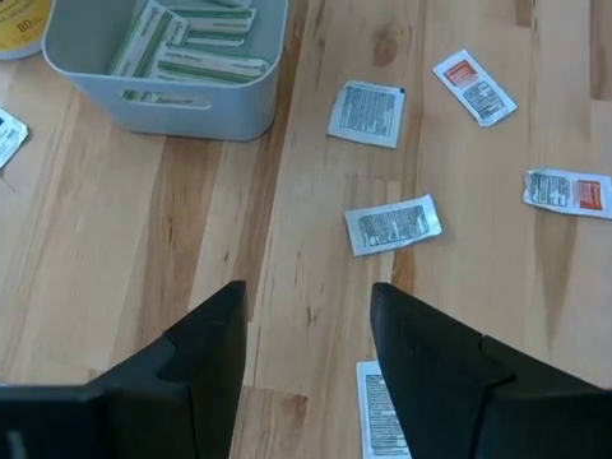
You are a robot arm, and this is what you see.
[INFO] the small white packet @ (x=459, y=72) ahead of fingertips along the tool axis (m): 0.240
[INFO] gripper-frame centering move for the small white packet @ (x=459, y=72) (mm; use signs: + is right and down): +128, -63
